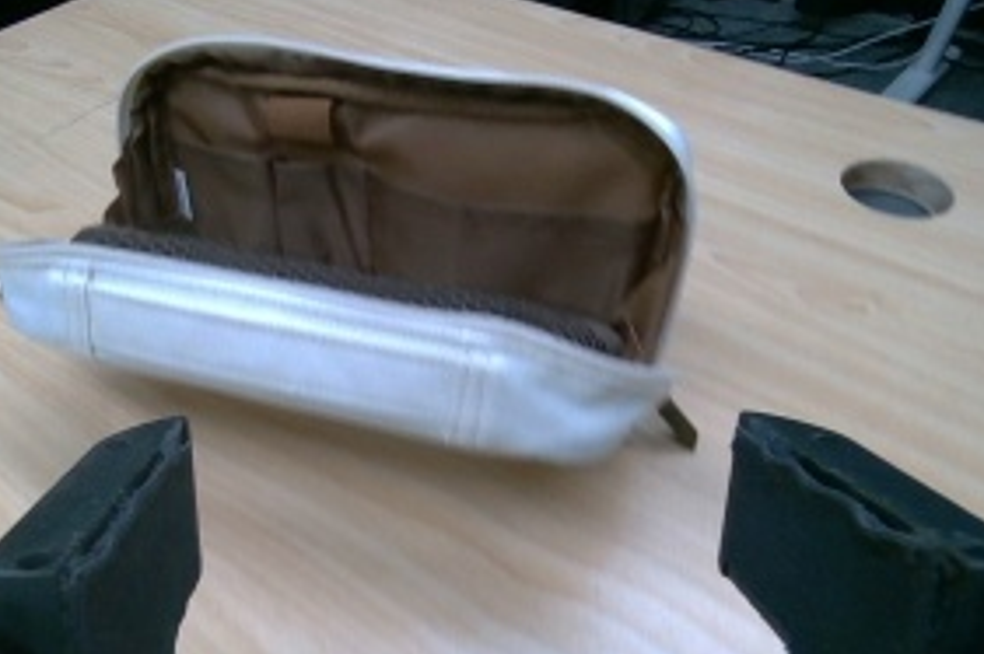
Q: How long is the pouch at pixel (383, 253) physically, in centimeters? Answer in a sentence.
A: A ruler laid along the pouch at pixel (383, 253) would read about 21.2 cm.
